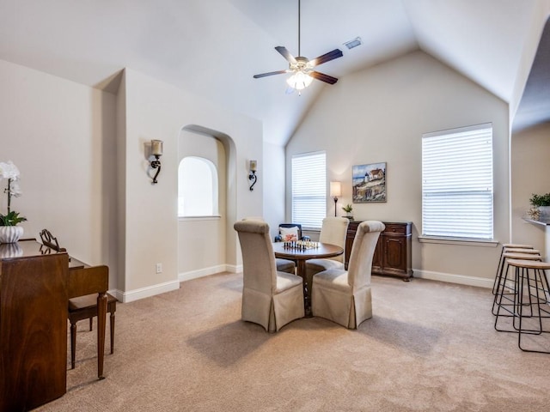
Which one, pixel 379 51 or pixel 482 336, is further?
pixel 379 51

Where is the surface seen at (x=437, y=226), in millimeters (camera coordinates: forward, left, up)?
(4641, -2693, -334)

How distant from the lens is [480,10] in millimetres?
2574

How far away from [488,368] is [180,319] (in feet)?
9.16

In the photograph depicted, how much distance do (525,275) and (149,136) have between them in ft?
17.6

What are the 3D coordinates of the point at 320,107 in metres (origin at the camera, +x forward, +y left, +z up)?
(6.02, -0.97, 2.11)

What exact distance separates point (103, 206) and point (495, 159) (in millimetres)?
5587

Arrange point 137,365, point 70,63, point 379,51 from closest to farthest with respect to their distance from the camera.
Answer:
point 137,365 < point 70,63 < point 379,51

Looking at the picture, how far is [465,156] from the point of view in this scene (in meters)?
4.40

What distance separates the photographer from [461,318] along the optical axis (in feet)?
10.0

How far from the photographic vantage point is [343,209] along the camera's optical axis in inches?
222

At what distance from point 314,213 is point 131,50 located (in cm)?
434

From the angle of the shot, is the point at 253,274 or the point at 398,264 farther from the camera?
the point at 398,264

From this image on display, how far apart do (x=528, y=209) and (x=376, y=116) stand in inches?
108

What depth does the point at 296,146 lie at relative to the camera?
6434 mm

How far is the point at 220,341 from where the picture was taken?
100 inches

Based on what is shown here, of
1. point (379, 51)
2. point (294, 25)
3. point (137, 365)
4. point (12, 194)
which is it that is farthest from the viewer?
point (379, 51)

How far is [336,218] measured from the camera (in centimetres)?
402

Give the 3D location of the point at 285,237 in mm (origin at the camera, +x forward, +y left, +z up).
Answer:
(3668, -140, -410)

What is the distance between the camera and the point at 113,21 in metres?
3.11

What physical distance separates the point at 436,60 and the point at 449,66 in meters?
0.25

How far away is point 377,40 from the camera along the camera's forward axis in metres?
4.51

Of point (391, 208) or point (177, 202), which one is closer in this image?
point (177, 202)
